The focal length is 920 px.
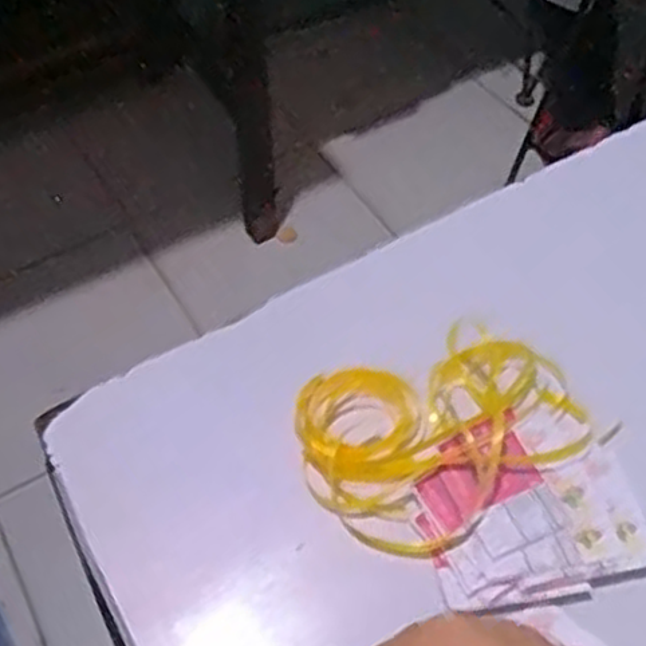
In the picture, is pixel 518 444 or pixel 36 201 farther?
pixel 36 201

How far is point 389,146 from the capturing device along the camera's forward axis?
1910mm

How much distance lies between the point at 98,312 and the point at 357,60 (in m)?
0.702

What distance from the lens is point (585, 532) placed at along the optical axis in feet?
1.688

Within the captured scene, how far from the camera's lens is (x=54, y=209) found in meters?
1.613

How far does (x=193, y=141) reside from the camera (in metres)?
1.629

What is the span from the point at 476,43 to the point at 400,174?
1.016 feet

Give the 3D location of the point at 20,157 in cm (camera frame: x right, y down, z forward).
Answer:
(-51.9, -28.4, 152.3)

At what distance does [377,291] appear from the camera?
64.6 centimetres

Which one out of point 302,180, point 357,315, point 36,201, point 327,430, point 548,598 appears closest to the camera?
point 548,598

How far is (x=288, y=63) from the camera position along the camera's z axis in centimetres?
168.2

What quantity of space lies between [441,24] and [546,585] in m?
1.503

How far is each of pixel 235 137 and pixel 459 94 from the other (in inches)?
20.78

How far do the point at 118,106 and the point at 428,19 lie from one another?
65.3 cm

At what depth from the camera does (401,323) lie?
65.7cm

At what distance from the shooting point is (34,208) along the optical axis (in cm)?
159.2

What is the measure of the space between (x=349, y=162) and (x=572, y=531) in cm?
145.4

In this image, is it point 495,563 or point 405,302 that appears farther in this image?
point 405,302

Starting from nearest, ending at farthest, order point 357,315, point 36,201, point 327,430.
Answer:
point 327,430 → point 357,315 → point 36,201

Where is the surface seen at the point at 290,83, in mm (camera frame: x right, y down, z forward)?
(-63, -461, 1728)

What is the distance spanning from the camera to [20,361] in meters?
1.635

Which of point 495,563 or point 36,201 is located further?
point 36,201

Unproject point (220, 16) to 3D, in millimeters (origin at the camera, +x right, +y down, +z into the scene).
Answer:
(-168, -506, 1465)
